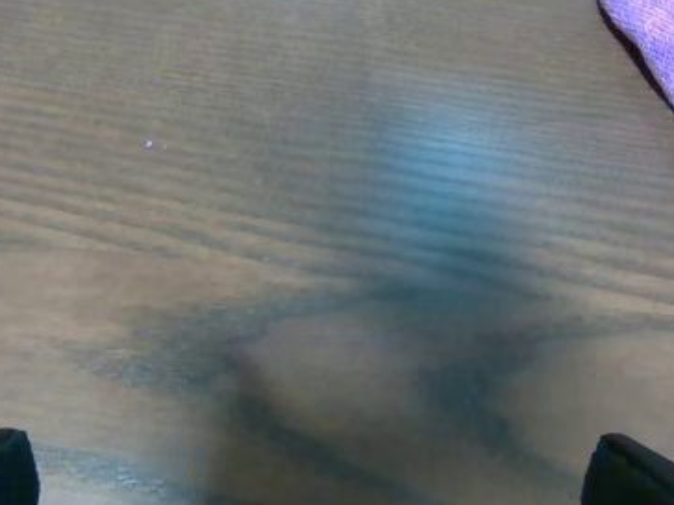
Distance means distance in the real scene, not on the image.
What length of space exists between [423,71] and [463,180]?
0.054 metres

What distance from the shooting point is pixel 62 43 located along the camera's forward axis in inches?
9.82

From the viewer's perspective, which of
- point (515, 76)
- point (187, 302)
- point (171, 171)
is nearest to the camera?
point (187, 302)

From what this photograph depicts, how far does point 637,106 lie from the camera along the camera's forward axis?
254 millimetres

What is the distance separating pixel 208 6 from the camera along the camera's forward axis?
26.2 centimetres

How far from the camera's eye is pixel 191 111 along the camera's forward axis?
23.9 cm

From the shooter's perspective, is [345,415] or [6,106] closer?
[345,415]

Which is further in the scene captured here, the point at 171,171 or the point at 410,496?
the point at 171,171

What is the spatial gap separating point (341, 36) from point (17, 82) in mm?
137

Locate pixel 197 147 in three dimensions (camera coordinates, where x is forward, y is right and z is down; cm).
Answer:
(23.3, -5.5, -4.1)

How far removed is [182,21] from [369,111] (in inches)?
3.65

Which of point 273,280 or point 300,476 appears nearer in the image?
point 300,476

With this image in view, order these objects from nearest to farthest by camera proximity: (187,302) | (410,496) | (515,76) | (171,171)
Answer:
(410,496), (187,302), (171,171), (515,76)

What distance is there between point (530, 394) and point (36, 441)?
0.530 ft

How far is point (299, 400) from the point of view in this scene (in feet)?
0.648

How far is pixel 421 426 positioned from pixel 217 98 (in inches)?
5.84

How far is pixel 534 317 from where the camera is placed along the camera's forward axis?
21.4cm

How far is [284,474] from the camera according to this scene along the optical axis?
0.617 feet

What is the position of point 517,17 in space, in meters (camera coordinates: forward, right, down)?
(0.270, 0.080, -0.104)

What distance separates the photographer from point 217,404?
0.195 metres

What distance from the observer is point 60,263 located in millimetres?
211

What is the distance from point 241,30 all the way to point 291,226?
0.097 m

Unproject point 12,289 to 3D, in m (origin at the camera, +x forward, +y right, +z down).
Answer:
(0.206, -0.115, 0.013)
